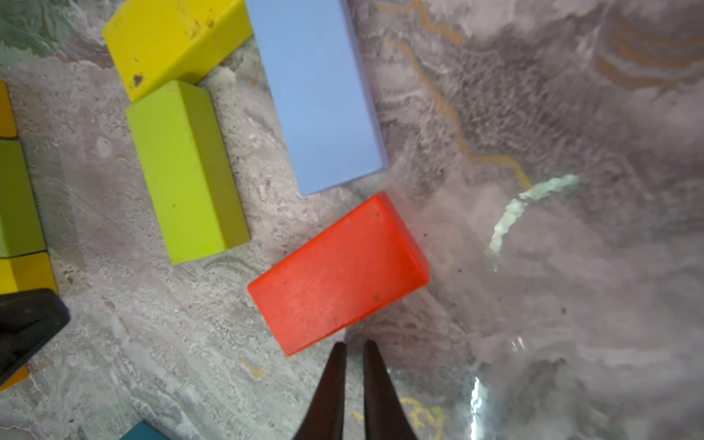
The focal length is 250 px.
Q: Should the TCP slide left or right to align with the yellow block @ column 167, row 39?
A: Left.
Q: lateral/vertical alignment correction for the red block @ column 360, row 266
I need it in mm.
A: Right 2mm, up 40mm.
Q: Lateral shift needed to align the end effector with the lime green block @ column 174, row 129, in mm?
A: Left 66mm.
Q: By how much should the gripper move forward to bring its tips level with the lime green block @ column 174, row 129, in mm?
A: 31mm.
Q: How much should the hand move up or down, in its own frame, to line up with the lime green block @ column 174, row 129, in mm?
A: Up 74mm.
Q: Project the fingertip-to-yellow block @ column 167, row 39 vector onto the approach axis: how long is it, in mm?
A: 40mm.
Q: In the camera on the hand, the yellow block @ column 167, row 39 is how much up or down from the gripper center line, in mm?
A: Up 101mm.
